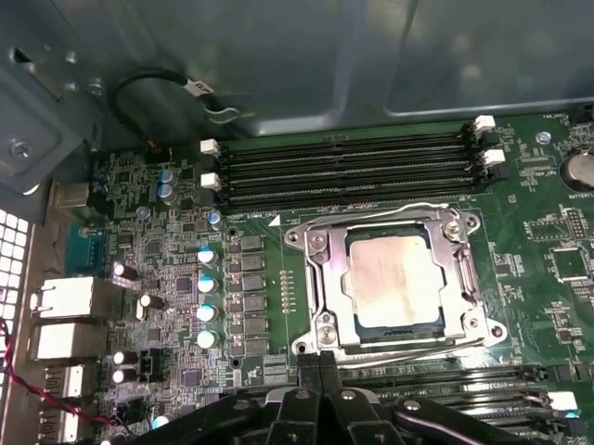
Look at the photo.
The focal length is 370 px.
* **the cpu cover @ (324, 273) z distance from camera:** 18.3 centimetres
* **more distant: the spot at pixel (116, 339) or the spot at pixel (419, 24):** the spot at pixel (116, 339)
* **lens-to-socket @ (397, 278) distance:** 17.8 centimetres
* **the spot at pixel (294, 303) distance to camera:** 18.4 centimetres
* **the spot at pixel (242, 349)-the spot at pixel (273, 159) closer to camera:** the spot at pixel (242, 349)
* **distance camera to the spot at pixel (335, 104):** 19.7 centimetres
